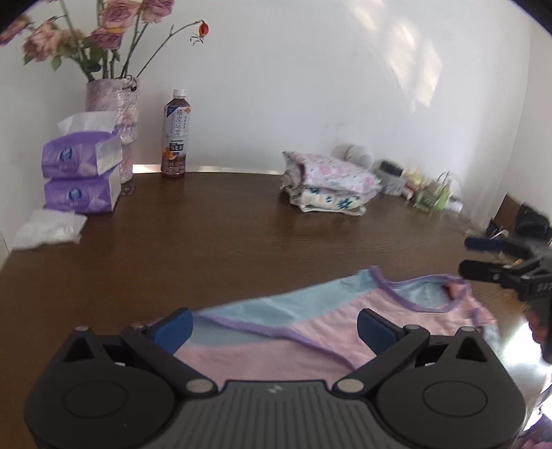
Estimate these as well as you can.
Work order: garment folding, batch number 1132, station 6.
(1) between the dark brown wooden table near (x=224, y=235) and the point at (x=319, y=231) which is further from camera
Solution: The point at (x=319, y=231).
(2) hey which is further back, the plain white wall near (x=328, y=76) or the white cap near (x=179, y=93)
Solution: The plain white wall.
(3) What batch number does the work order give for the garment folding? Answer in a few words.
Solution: Batch number 1132
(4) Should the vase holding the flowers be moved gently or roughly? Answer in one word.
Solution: Gently
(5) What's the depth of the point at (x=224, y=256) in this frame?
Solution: 35.7 centimeters.
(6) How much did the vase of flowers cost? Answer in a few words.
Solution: The photo can't tell.
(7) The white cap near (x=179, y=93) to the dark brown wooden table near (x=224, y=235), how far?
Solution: 35.7 centimeters.
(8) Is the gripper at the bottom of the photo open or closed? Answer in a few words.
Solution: It is open.
